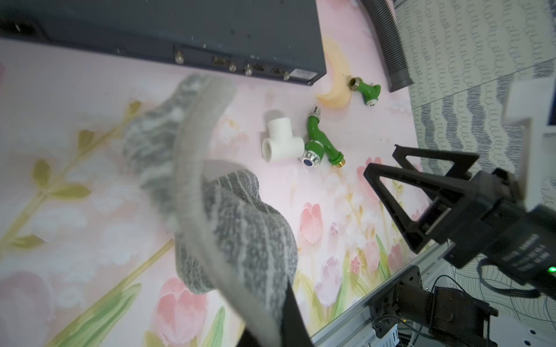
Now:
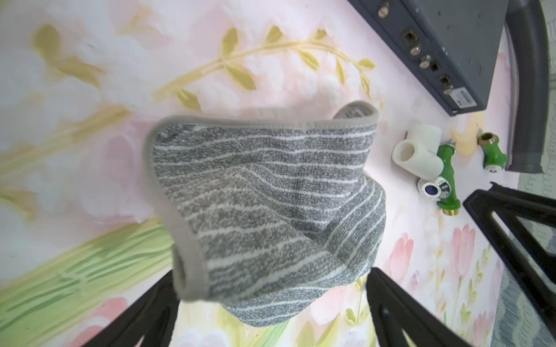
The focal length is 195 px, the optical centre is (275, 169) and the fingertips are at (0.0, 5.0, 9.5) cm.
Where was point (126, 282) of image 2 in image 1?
out of view
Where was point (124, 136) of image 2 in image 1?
out of view
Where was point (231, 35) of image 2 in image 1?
[40, 166]
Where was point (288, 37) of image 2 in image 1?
[102, 131]
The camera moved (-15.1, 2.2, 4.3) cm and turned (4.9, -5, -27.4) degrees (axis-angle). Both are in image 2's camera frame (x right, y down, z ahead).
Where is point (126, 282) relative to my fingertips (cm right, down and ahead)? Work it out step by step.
In image 1: out of view, so can't triangulate
Depth by eye ≈ 14.2 cm
Right of the camera ≈ -10.8 cm
Down from the camera ≈ 7.7 cm
Offset = (right, down, depth) - fingertips = (-10.8, 7.7, 14.2) - (0.0, 5.0, 9.5) = (-10.8, 2.7, 4.7) cm
Between the fingers? no
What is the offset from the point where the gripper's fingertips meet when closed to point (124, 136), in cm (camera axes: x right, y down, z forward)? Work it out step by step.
In image 1: out of view, so can't triangulate
Depth by eye ≈ 13.8 cm
Right of the camera = (x - centre x) · depth / focal length = (124 - 275) · 13.8 / 195 = -10.7 cm
Down from the camera = (y - centre y) · depth / focal length = (136 - 169) · 13.8 / 195 = -2.3 cm
Offset = (right, down, depth) - fingertips = (-10.7, -2.3, 13.8) - (0.0, 5.0, 9.5) = (-10.7, -7.3, 4.3) cm
Between the fingers? no
